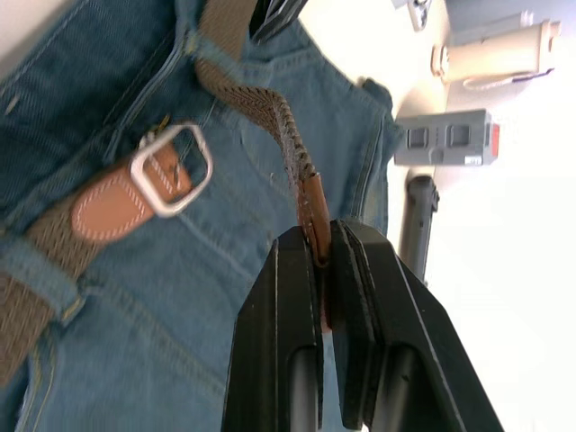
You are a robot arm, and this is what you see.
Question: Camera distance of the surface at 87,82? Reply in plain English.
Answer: Measured from the camera, the surface at 87,82 is 16.0 cm away.

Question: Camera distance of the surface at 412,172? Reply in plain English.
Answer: Measured from the camera, the surface at 412,172 is 61.5 cm away.

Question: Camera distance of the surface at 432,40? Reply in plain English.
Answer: Measured from the camera, the surface at 432,40 is 69.6 cm away.

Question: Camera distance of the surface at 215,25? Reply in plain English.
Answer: Measured from the camera, the surface at 215,25 is 20.2 cm away.

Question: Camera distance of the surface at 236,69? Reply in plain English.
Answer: Measured from the camera, the surface at 236,69 is 21.5 cm away.

